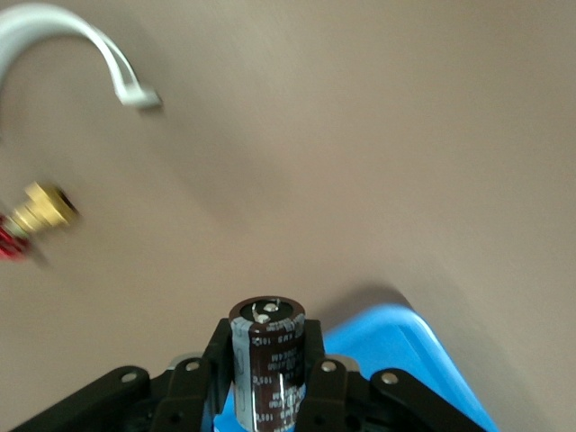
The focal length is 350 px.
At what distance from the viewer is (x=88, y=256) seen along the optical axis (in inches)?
13.76

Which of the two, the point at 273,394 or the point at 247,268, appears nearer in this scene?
the point at 273,394

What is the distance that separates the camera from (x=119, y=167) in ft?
1.100

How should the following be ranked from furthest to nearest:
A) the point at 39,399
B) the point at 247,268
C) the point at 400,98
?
1. the point at 39,399
2. the point at 247,268
3. the point at 400,98

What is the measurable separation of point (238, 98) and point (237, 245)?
135 millimetres

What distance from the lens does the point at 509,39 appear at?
0.286 metres

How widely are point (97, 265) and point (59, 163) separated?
0.107 m

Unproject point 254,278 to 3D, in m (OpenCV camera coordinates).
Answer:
(-0.035, 0.056, 0.334)

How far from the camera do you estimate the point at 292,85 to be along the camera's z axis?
30.9 centimetres

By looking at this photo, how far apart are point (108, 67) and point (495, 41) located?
0.344 m

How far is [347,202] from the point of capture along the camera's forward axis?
31.6cm

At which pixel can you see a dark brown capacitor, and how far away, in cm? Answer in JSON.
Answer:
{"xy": [267, 364], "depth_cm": 13.2}

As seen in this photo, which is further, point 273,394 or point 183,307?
point 183,307

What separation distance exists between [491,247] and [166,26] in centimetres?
35.3

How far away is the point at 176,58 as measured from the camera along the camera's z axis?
318 mm

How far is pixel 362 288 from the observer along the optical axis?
0.324m

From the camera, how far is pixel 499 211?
0.991ft

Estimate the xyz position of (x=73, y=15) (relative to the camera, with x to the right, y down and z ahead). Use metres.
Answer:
(-0.203, -0.191, 0.324)
